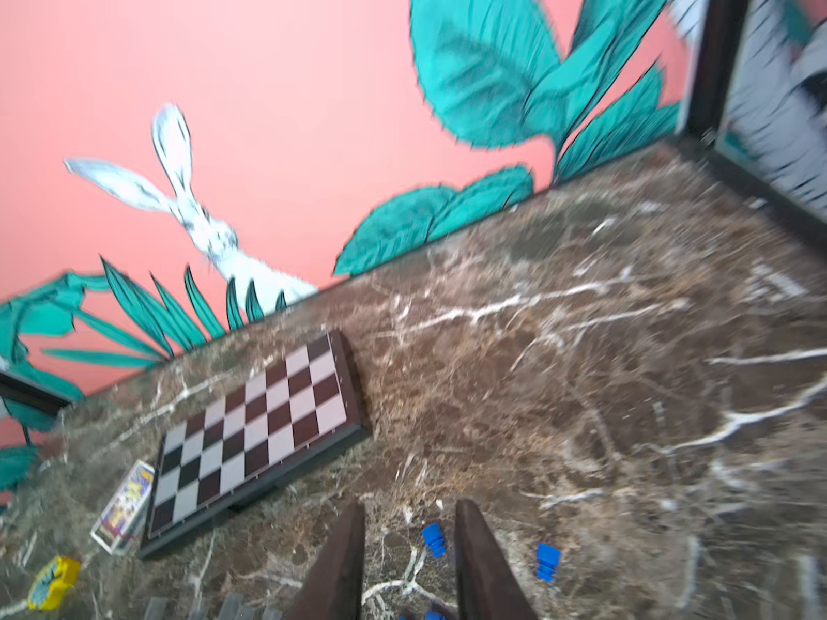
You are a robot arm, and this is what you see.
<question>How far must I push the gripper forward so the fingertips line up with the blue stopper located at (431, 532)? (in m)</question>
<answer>0.121 meters</answer>
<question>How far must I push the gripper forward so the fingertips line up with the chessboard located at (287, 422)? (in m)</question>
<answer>0.239 meters</answer>
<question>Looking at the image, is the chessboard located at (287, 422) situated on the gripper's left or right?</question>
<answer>left</answer>
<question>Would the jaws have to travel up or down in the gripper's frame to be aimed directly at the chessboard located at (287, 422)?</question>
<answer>down</answer>
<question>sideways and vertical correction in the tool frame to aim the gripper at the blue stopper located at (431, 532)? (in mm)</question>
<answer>21 millimeters to the right, then 188 millimeters down</answer>
